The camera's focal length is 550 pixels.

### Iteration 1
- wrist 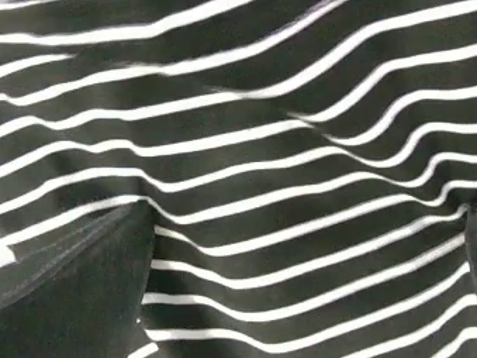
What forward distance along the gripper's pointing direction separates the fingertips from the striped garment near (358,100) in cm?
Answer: 0.8 cm

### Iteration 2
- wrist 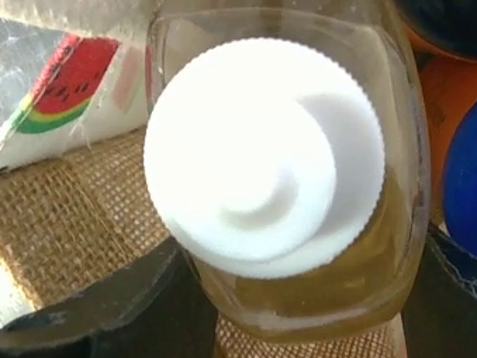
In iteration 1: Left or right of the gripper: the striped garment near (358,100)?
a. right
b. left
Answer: a
